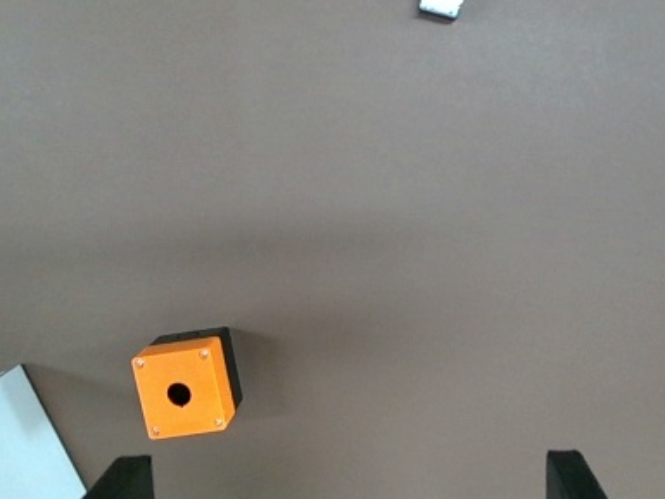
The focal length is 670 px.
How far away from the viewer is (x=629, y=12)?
1.821ft

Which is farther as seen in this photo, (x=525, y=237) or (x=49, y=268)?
(x=49, y=268)

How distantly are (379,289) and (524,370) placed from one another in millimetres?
159

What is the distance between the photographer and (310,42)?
59.5 cm

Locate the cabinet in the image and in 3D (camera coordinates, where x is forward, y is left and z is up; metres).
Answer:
(187,384), at (0.605, 0.126, -0.118)

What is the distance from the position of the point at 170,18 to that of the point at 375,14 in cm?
18.5

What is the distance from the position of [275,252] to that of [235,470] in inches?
8.91

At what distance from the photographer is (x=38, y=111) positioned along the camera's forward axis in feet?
2.09

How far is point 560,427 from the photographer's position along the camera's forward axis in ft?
2.08

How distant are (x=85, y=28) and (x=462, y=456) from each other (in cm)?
53.6

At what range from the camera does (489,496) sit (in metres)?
0.66

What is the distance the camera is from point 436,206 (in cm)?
60.9

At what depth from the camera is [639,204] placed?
586 mm

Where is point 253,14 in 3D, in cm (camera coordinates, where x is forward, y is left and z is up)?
(59.7, 7.0, 21.0)

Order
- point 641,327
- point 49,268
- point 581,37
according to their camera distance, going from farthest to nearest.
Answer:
point 49,268, point 641,327, point 581,37

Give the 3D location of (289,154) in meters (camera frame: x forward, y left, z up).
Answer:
(0.617, 0.038, 0.087)

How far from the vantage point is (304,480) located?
67.8 centimetres

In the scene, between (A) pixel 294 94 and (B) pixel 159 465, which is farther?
(B) pixel 159 465
